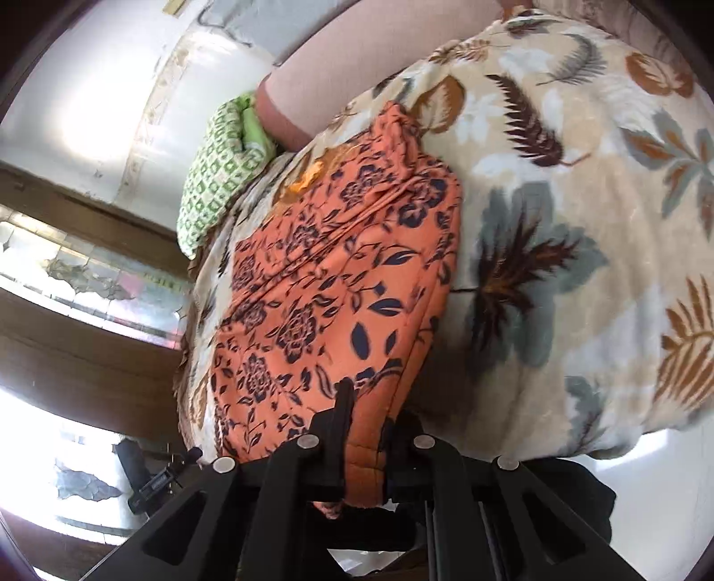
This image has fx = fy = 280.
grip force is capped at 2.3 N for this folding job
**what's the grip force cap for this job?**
2.3 N

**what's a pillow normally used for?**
it's for resting your head on when you lie down or sleep.

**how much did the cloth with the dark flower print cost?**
can't tell, the photo doesn't show what it cost.

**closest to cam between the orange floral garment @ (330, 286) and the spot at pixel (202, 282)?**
the orange floral garment @ (330, 286)

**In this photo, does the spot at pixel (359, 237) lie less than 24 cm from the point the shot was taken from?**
nope

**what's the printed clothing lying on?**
it's spread out on a bed with a leaf-patterned cover.

